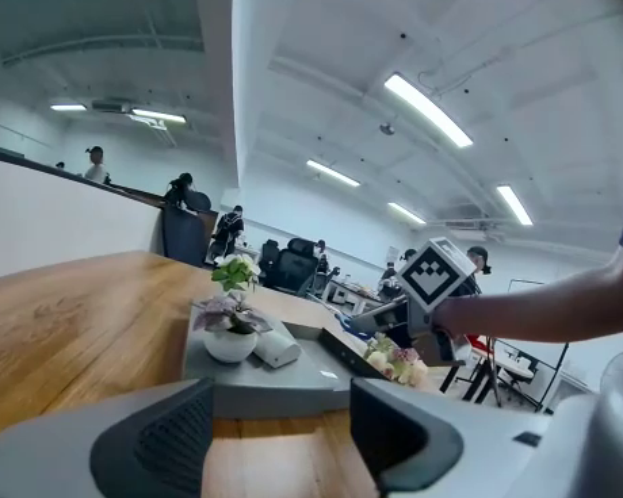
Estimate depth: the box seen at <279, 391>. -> 7.2 inches.
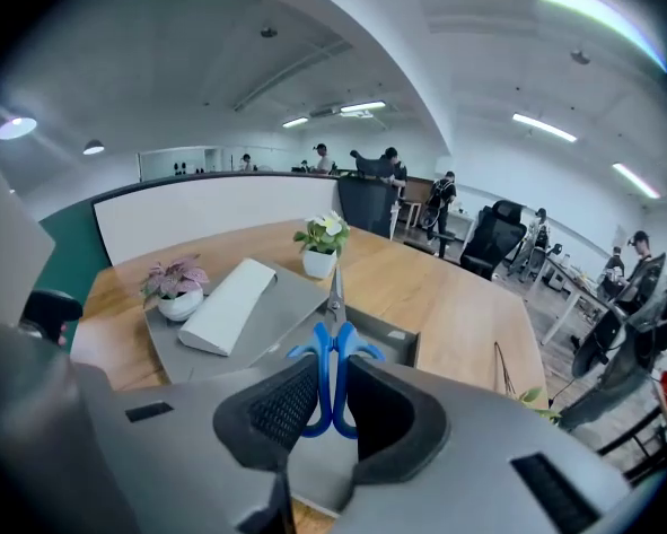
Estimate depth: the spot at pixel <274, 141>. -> 200.8 inches.
